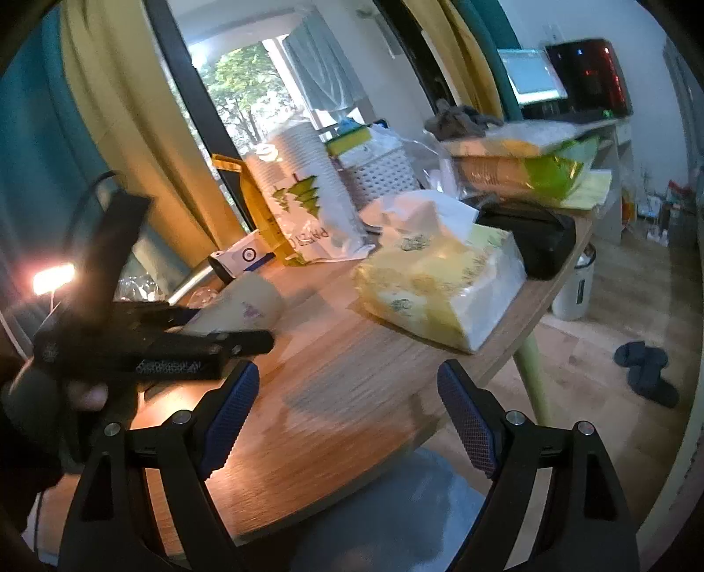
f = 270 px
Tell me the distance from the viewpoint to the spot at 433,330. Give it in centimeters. The camera is 18.3 centimeters from the spot at 433,330.
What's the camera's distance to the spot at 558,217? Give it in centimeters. Estimated at 17.6 centimeters.
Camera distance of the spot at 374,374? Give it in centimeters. Looks like 19.7 centimeters.
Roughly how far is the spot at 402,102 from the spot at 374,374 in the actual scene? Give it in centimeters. Estimated: 175.6 centimeters.
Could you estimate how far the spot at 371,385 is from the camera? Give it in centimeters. Roughly 18.8 centimeters from the viewpoint.
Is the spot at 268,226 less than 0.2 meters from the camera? No
